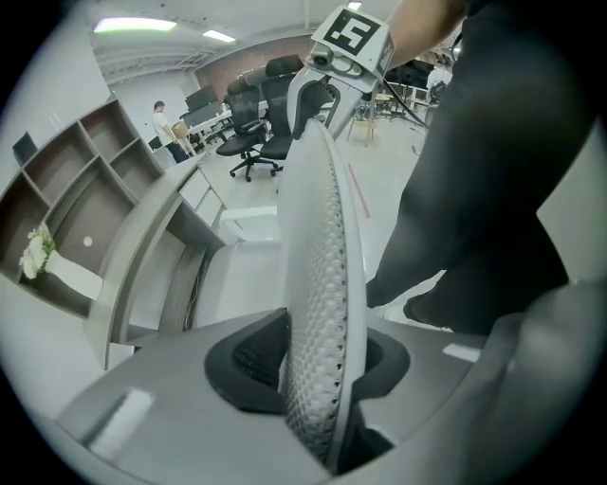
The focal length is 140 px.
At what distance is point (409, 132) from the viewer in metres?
2.252

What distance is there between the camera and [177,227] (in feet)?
2.357

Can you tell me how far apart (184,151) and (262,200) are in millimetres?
2319

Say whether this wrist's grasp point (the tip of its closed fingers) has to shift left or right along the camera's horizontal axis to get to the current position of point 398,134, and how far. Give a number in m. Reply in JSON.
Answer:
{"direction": "right", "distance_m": 1.900}

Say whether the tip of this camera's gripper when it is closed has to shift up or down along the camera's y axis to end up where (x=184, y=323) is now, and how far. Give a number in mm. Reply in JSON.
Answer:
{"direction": "down", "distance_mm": 419}

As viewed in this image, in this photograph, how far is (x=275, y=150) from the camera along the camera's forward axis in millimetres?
1100

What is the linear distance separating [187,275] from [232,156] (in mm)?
2407

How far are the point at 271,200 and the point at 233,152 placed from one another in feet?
2.403

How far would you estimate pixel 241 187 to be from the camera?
5.422ft

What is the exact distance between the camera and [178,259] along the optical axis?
792 millimetres

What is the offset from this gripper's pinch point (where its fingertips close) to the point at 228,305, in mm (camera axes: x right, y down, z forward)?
(-322, 216, 417)

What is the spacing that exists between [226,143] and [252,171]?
0.523 meters

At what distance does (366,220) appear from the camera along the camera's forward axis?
45.07 inches

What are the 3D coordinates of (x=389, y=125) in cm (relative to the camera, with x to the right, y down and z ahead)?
(200.4, -271.2, 249.2)

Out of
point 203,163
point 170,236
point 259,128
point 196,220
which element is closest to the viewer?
point 196,220

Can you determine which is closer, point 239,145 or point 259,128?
point 259,128

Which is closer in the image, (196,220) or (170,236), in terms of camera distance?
(196,220)

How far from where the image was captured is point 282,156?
109.1cm

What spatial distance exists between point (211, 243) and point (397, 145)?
2.927 m

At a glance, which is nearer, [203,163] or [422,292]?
[422,292]

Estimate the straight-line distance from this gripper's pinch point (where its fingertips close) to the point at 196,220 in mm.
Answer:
814

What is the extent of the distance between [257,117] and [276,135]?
1.491 feet

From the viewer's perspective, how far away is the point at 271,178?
1636 mm

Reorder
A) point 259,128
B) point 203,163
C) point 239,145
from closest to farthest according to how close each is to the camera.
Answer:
point 259,128 → point 239,145 → point 203,163

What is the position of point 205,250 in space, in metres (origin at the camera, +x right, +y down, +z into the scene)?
(-0.655, 0.063, 0.845)

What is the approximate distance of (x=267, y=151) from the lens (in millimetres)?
1113

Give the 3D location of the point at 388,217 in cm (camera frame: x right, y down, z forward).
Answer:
(74.2, -20.9, 113.5)
